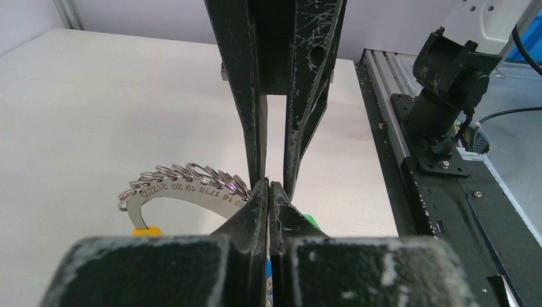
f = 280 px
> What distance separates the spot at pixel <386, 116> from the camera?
The depth is 48.8 centimeters.
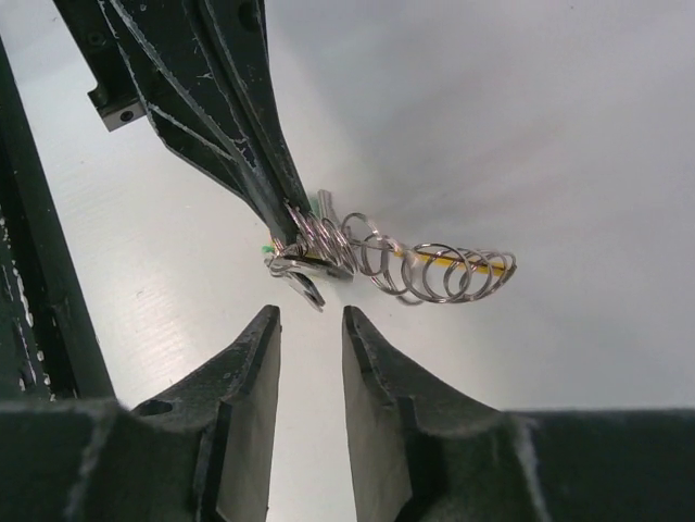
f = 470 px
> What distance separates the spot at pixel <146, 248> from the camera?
The depth is 32.5 centimeters.
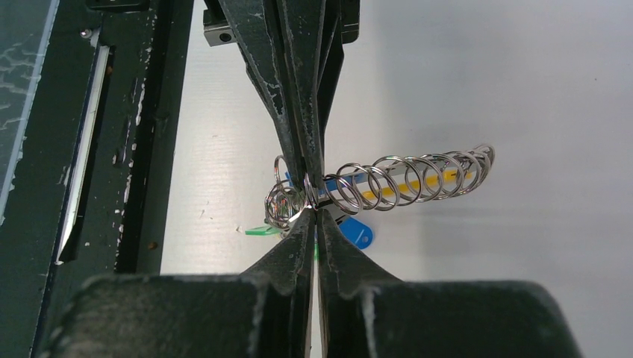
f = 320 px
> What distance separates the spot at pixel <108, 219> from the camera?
The depth is 29.9 centimeters.
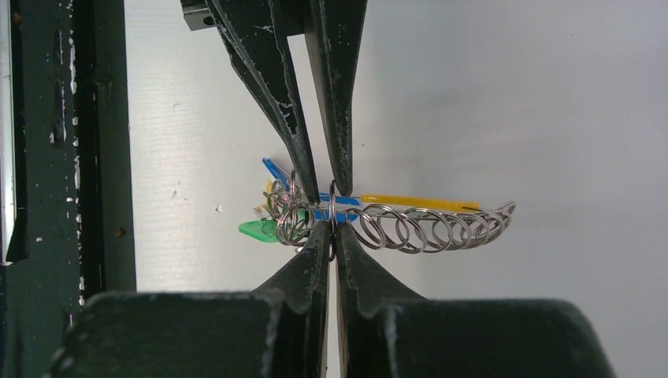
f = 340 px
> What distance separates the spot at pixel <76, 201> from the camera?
The depth is 27.4 centimeters.
